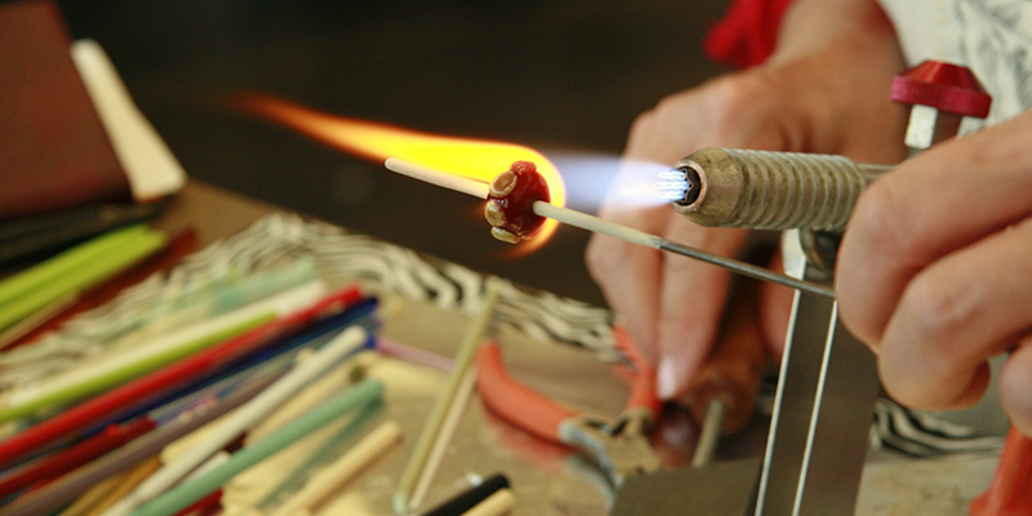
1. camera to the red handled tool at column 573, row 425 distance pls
36.0 centimeters
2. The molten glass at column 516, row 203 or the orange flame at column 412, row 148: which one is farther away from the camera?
The orange flame
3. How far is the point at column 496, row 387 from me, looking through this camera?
39.6 centimeters
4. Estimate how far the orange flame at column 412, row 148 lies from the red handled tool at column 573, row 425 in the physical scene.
12.7 centimeters
